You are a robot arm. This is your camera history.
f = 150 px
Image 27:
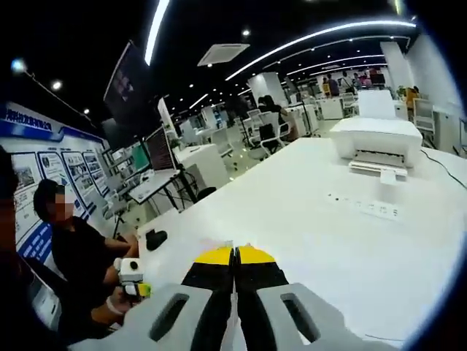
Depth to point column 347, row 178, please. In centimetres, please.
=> 43.7
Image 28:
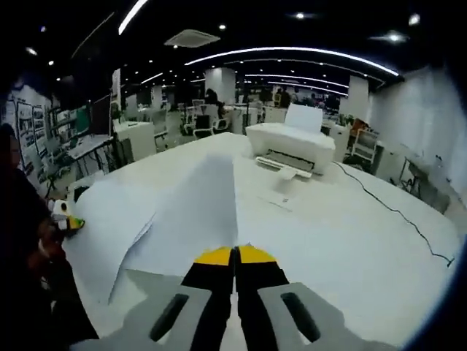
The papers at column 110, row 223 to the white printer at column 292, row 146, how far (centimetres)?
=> 75.3
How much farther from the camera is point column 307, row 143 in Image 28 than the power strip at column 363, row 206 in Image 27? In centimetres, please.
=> 27.3
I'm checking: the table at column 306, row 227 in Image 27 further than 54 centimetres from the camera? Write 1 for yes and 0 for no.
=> 0
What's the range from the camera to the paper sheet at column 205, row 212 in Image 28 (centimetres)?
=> 40.4
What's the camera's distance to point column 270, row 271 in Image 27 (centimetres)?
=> 7.4
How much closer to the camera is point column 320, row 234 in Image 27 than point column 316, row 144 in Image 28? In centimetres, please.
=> 24.7
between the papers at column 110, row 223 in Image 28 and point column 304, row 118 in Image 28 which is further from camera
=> point column 304, row 118 in Image 28
